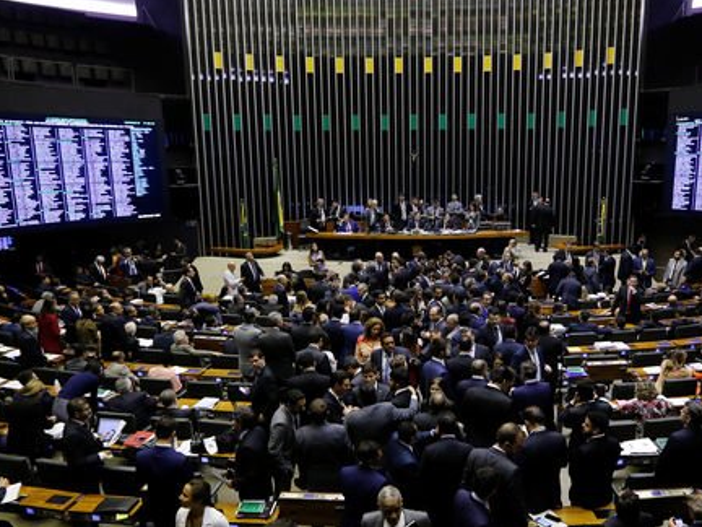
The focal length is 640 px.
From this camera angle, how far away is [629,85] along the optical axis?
1772 centimetres

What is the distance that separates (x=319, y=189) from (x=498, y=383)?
15331 mm

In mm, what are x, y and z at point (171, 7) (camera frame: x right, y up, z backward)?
(-4955, 7167, -18928)

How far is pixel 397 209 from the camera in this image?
58.8 ft

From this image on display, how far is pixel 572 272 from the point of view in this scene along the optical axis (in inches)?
485

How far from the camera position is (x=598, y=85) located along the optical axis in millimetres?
18168

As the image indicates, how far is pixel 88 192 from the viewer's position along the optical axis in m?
15.1

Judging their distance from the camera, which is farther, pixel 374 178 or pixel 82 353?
pixel 374 178

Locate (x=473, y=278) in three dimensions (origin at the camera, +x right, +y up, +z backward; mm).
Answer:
(2138, -274, -10853)

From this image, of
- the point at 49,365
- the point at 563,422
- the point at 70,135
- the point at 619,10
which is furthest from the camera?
the point at 619,10

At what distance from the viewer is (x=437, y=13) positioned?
19285mm

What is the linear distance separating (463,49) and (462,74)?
698 mm

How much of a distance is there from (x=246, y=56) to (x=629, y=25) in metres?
10.9

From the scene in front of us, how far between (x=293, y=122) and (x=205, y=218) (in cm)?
393

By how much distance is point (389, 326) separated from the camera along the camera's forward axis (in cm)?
843

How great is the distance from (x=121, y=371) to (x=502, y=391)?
13.9ft

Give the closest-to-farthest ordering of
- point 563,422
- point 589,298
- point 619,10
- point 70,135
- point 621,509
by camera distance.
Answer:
point 621,509
point 563,422
point 589,298
point 70,135
point 619,10

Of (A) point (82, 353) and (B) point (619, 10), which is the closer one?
(A) point (82, 353)

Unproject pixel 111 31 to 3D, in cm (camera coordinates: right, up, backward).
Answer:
(-660, 643, -1892)

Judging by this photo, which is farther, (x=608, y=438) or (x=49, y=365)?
(x=49, y=365)

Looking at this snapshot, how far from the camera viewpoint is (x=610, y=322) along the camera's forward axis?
10.3 metres

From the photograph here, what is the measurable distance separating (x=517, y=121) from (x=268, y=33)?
7.82 m

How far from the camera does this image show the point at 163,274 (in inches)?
607
